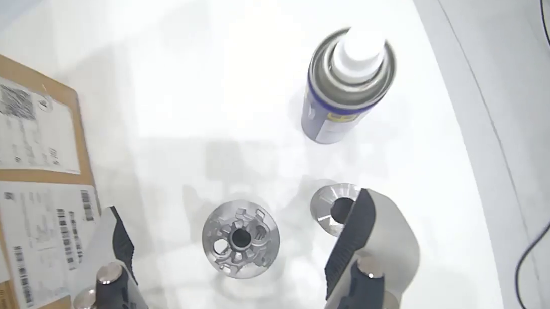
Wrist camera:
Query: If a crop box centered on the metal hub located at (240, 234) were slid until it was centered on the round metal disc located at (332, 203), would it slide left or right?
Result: right
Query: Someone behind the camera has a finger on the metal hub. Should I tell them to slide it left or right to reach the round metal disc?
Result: right
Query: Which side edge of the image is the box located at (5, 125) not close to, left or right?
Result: right
